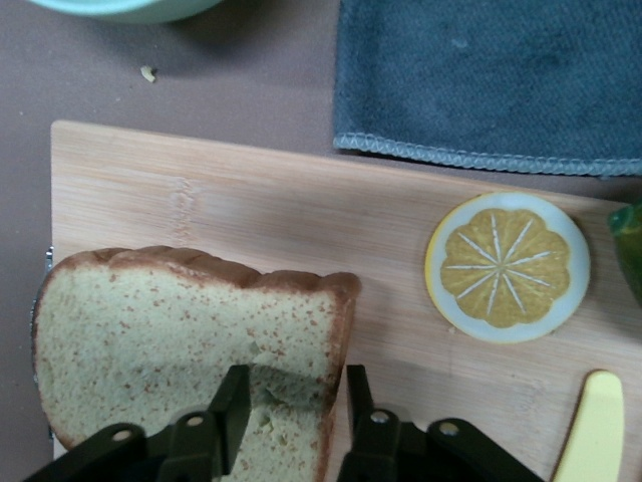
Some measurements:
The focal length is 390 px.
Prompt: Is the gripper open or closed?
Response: The gripper is open, with a gap between its two fingers.

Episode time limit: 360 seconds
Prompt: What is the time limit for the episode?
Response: 360 seconds

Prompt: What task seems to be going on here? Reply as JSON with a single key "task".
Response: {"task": "picking up or moving food items on a board with a gripper"}

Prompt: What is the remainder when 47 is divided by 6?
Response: The remainder is 5

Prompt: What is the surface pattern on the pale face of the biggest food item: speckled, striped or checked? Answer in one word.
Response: Speckled

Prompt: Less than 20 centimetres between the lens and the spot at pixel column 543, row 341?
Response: Yep

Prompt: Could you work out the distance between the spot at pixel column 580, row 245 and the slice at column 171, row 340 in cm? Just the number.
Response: 16.5

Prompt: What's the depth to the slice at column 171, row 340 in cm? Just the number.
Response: 16.3

